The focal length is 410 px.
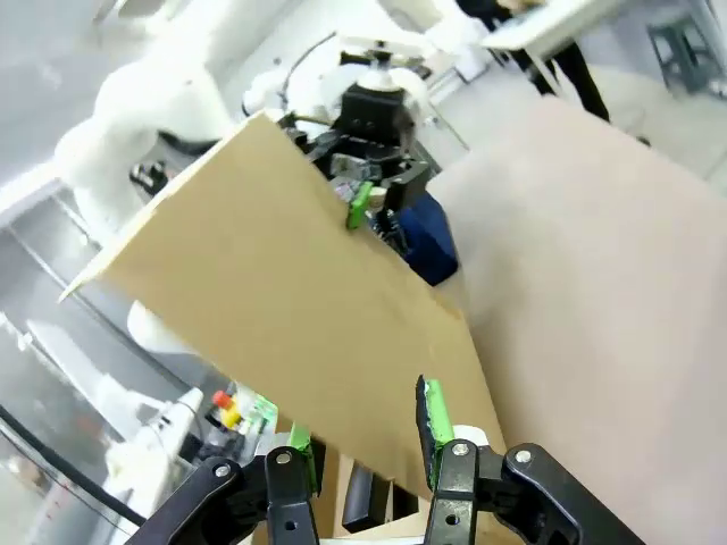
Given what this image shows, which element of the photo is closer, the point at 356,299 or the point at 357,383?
the point at 357,383

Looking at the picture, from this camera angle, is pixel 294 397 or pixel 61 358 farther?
pixel 61 358

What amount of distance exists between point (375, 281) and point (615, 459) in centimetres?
19.3

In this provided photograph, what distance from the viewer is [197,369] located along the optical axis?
11.015 feet

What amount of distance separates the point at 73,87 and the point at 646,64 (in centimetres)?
409.1

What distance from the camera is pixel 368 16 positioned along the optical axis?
5005 millimetres

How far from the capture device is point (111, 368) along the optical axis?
2.804m

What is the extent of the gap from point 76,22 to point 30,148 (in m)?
1.093

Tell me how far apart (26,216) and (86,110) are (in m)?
1.026

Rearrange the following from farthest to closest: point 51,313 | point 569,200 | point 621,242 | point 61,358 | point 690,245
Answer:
point 51,313
point 61,358
point 569,200
point 621,242
point 690,245

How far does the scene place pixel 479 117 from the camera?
12.363 feet

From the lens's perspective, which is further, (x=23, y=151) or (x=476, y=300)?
(x=23, y=151)

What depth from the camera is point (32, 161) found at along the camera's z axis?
2.346 m

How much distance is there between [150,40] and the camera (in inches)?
102.56

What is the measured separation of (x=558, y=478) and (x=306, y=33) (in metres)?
6.246

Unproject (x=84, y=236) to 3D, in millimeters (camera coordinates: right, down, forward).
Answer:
(-2408, -404, 2995)

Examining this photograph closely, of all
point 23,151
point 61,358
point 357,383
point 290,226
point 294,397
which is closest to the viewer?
point 294,397

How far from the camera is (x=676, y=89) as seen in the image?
68.74 inches

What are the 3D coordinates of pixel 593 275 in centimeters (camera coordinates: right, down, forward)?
(20.6, -0.7, 33.0)

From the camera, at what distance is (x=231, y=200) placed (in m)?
0.167

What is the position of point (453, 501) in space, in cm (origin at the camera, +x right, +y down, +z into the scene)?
(2.1, 5.0, 8.4)

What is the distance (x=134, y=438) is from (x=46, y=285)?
8.884 feet

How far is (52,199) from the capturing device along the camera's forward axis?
2.862m
